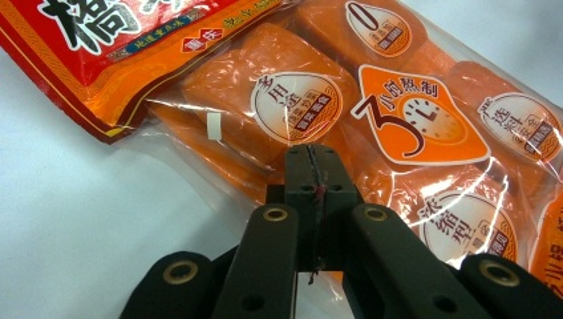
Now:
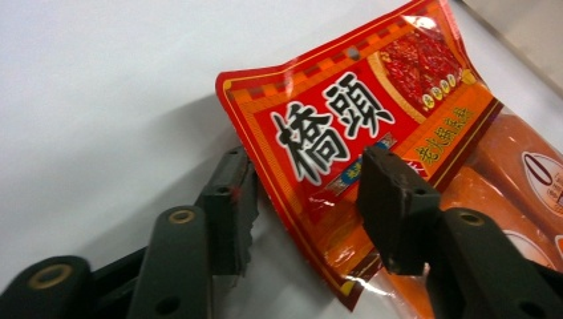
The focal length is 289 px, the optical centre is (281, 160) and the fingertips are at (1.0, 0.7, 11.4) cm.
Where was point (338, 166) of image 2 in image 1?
[125, 38]
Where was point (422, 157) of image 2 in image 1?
[227, 25]
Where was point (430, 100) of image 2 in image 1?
out of view
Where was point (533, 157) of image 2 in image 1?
[361, 6]
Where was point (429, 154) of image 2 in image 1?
[236, 22]
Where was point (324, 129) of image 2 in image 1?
[112, 4]
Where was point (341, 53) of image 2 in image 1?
out of view
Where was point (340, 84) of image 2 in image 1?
out of view
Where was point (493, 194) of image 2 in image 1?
[290, 41]
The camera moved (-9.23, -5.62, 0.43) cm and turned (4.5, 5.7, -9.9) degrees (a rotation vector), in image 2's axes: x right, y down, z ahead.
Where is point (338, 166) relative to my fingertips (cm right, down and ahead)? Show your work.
In image 1: (125, 38)
Lens distortion: small
Corrected for the turn = (125, 38) rotated by (-4.5, -5.7, 9.9) degrees = (115, 30)
Parallax in x = 115 − 338 = -223 px
Pixels from centre = 115 − 281 = -166 px
Depth = (focal length × move right − pixels from centre × move ahead) ÷ parallax = (289 × (-9.23) − (-166) × 0.43) ÷ (-223) = (-2667.47 − (-71.38)) ÷ (-223) = -2596.09 ÷ (-223) = 11.6 cm
Right of the camera = (x − centre x) × depth ÷ focal length = (338 − 281) × 11.6 ÷ 289 = 2.3 cm
Down from the camera = (y − centre y) × depth ÷ focal length = (166 − 160) × 11.6 ÷ 289 = 0.2 cm
From the fingertips = (right, down, depth) − fingertips = (2.3, 0.2, 11.6) − (1.0, 0.7, 11.4) = (1.3, -0.5, 0.2) cm
If I closed now, would that point be between the fingertips? yes
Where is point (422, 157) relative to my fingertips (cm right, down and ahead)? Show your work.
In image 1: (227, 25)
Lens distortion: small
Corrected for the turn = (227, 25) rotated by (-4.5, -5.7, 9.9) degrees = (221, 40)
Parallax in x = 221 − 422 = -201 px
Pixels from centre = 221 − 281 = -60 px
Depth = (focal length × move right − pixels from centre × move ahead) ÷ parallax = (289 × (-9.23) − (-60) × 0.43) ÷ (-201) = (-2667.47 − (-25.8)) ÷ (-201) = -2641.67 ÷ (-201) = 13.1 cm
Right of the camera = (x − centre x) × depth ÷ focal length = (422 − 281) × 13.1 ÷ 289 = 6.4 cm
Down from the camera = (y − centre y) × depth ÷ focal length = (157 − 160) × 13.1 ÷ 289 = -0.1 cm
From the fingertips = (right, down, depth) − fingertips = (6.4, -0.1, 13.1) − (1.0, 0.7, 11.4) = (5.4, -0.8, 1.7) cm
If I closed now, would that point be between the fingertips? no
